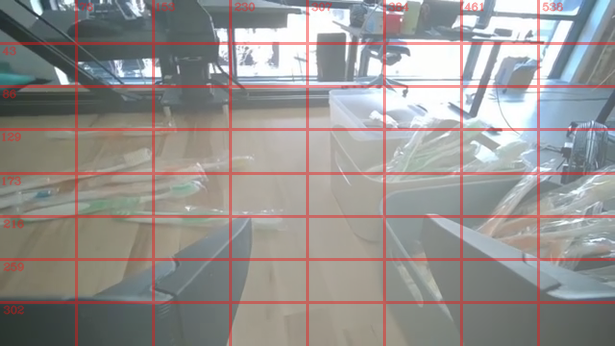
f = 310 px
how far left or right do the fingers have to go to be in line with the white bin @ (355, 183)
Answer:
Right 3.0 cm
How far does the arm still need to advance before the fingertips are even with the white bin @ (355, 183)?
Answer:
18.4 cm
